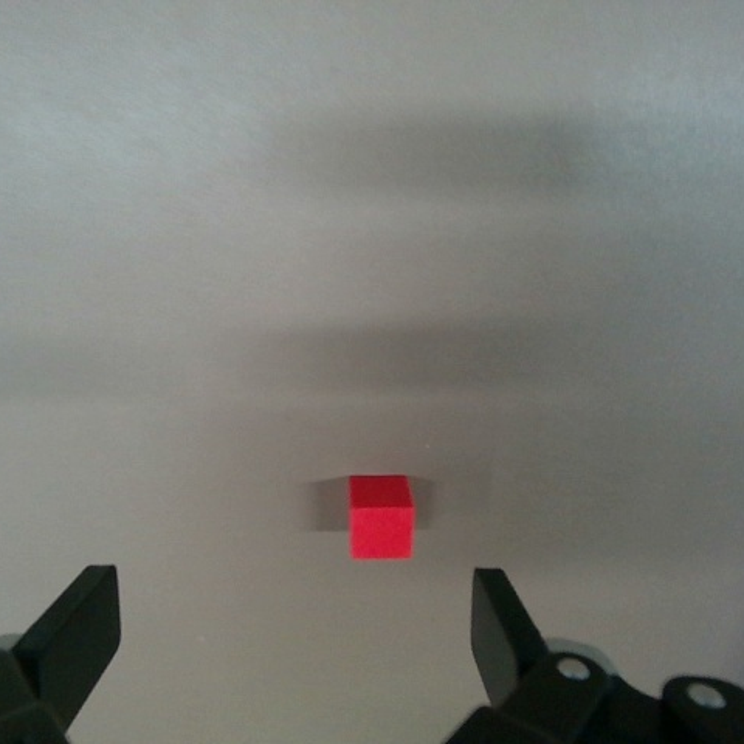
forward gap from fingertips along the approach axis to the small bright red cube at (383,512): 6 inches
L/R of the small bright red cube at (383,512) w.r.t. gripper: right
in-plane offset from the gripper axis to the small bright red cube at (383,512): 1 inch to the right and 1 inch down
